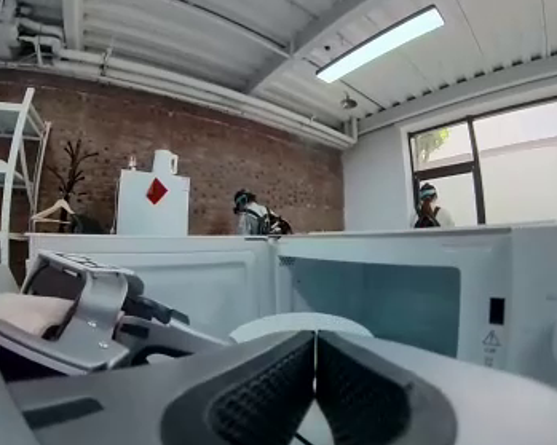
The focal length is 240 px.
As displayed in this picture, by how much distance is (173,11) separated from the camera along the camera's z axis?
1.522 meters

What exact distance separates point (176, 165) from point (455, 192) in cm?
292.7

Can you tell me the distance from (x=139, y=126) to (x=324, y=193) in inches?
96.15

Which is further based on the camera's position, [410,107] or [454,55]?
[410,107]

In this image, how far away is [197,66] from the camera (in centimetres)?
223.5

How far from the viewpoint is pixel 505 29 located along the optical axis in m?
1.150

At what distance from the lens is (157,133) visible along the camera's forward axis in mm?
2190

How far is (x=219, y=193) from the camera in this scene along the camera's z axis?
2.531 meters

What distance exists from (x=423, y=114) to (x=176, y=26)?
2846mm

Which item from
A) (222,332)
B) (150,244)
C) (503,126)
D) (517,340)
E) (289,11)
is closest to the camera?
(517,340)

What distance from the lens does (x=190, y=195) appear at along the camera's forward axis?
7.747 ft

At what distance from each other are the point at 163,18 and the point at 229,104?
1.028 m

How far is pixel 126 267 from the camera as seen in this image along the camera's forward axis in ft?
0.896

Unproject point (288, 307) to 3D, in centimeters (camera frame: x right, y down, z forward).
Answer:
(1.3, 13.7, 37.9)

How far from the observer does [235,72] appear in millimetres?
2347

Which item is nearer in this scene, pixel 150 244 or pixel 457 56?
pixel 150 244

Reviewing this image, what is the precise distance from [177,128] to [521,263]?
2681mm

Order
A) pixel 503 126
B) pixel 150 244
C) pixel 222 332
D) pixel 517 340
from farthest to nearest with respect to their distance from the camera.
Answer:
1. pixel 503 126
2. pixel 222 332
3. pixel 150 244
4. pixel 517 340

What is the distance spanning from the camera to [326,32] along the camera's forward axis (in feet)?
4.945

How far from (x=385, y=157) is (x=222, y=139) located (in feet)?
6.938

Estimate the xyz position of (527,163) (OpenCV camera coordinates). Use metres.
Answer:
(2.551, -0.609, 1.679)

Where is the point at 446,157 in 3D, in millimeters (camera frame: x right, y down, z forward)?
(2021, -802, 2445)

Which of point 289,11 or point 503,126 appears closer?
point 289,11
